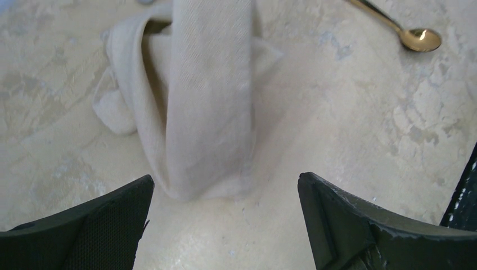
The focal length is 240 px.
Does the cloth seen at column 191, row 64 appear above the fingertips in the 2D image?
yes

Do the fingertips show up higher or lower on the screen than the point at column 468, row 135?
lower

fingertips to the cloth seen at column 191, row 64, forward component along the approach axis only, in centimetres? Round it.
11 cm

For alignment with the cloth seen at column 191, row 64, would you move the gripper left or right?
left

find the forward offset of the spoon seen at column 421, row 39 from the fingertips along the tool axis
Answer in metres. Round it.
0.28 m

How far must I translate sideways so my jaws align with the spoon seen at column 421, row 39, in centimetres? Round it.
right by 29 cm

